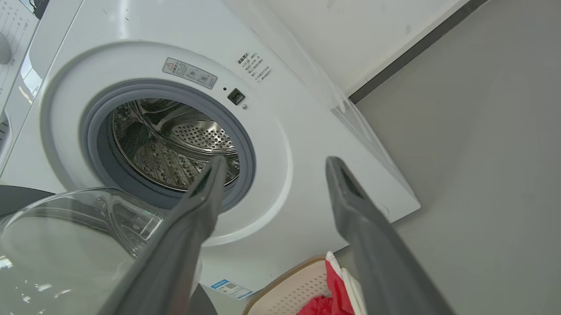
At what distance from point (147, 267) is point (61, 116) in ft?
1.752

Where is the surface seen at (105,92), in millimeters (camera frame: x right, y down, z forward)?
(-296, -110, 411)

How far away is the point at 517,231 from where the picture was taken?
0.456m

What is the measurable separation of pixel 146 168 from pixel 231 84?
1.350 ft

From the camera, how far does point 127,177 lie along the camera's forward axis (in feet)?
1.880

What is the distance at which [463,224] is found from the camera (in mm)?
527

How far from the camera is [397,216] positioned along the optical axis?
1.937 ft

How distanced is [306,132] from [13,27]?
1.577 feet

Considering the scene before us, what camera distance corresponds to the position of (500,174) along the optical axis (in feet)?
1.741

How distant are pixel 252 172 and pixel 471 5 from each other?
946 millimetres

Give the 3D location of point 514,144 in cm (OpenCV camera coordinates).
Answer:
(49.2, -2.8, 54.1)

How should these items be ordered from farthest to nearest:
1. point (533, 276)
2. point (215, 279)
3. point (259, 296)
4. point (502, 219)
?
point (215, 279)
point (259, 296)
point (502, 219)
point (533, 276)

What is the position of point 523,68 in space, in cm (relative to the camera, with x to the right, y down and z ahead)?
(59.4, -21.8, 62.2)

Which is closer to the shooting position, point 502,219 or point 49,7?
point 49,7

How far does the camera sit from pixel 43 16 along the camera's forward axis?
1.089 ft

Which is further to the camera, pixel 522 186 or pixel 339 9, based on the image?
pixel 339 9

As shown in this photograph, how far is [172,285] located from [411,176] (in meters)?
0.718

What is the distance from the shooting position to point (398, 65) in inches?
37.94

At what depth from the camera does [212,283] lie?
0.749 meters

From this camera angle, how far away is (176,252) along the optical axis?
0.234ft

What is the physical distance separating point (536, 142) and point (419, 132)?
0.264m

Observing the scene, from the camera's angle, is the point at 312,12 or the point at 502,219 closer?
the point at 502,219

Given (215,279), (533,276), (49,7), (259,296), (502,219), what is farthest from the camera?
(215,279)
